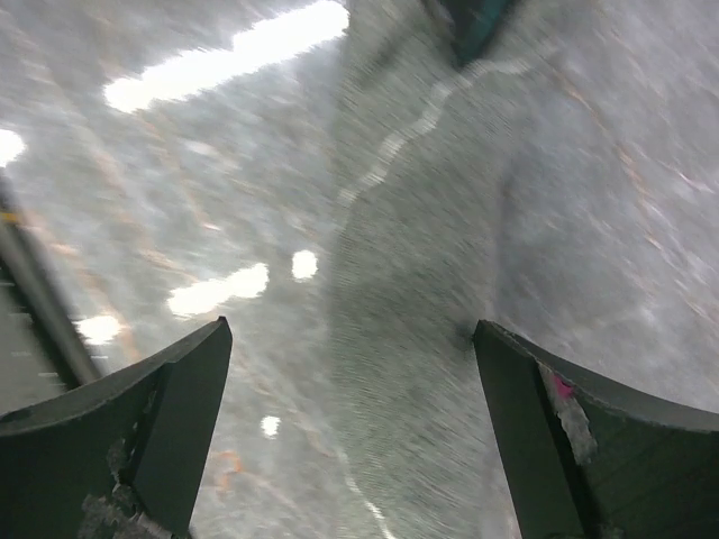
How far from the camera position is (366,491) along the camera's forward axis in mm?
225

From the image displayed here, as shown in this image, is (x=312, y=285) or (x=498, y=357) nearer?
(x=498, y=357)

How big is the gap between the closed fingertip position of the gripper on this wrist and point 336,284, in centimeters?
4.5

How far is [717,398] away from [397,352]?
0.499 feet

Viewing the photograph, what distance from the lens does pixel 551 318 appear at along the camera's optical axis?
19.3cm

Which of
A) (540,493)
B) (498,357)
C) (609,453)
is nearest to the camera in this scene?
(609,453)

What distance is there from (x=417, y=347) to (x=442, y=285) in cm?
3.1

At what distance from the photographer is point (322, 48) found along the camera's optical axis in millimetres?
162

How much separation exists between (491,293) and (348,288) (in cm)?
6.2

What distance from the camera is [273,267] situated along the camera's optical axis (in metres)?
0.19

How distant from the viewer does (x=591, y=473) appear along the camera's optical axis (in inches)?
3.06

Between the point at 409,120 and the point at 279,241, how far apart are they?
0.07 meters

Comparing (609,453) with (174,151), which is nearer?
(609,453)

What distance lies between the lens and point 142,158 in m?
0.18

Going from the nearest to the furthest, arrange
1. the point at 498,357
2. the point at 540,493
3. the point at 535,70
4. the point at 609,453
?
the point at 609,453 < the point at 540,493 < the point at 498,357 < the point at 535,70

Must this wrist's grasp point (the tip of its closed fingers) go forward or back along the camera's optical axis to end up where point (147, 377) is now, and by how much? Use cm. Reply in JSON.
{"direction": "back", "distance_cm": 5.3}

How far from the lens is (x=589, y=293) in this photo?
18.9cm

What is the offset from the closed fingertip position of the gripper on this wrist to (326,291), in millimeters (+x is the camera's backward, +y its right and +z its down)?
(-43, -12, -12)

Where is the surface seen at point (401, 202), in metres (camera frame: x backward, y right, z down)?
(-0.179, 0.018, -0.028)

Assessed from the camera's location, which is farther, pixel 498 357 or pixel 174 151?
pixel 174 151

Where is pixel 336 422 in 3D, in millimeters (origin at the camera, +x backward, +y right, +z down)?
(-213, -10, 74)

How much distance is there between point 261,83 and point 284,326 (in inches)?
3.98

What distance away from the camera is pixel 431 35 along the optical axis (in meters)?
0.16

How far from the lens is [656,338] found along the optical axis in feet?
0.64

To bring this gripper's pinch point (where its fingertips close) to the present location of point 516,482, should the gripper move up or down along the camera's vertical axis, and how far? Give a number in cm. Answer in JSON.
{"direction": "down", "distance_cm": 3.5}

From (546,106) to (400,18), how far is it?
0.06 meters

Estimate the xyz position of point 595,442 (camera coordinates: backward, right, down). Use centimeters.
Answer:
(-7.6, 4.2, 3.0)
